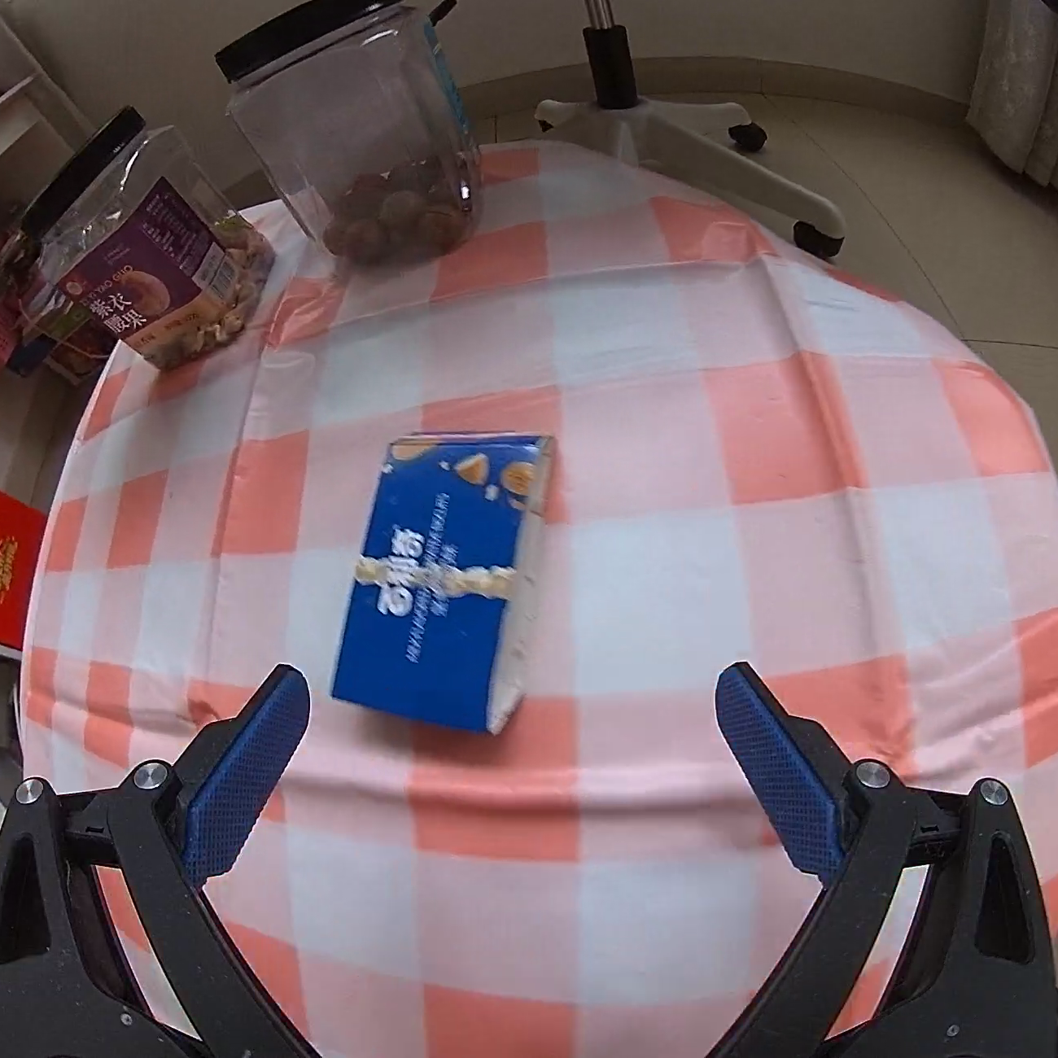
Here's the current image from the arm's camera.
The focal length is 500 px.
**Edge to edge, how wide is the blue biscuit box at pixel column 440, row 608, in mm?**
58 mm

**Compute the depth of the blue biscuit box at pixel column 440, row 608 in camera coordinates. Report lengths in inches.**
6 in

